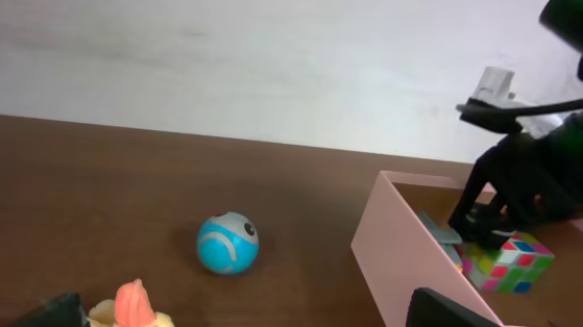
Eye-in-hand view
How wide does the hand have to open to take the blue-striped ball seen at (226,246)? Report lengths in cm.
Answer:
Approximately 5.5 centimetres.
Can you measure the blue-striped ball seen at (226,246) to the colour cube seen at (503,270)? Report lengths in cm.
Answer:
Approximately 27.7 centimetres.
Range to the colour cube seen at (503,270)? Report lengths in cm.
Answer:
Approximately 33.4 centimetres.
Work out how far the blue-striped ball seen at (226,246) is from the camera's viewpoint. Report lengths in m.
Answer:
Approximately 0.297 metres.
